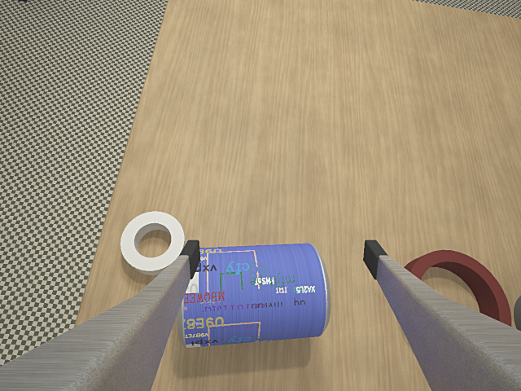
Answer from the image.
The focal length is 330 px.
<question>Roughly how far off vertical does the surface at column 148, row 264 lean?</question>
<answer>about 90°</answer>
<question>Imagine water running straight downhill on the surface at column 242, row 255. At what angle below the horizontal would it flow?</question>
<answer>about 40°</answer>
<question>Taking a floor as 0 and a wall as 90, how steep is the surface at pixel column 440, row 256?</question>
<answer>about 0°</answer>
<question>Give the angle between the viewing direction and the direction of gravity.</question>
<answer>about 26°</answer>
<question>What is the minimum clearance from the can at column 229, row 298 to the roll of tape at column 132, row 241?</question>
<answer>about 0.9 cm</answer>
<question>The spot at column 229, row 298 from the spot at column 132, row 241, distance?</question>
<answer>about 11.4 cm</answer>
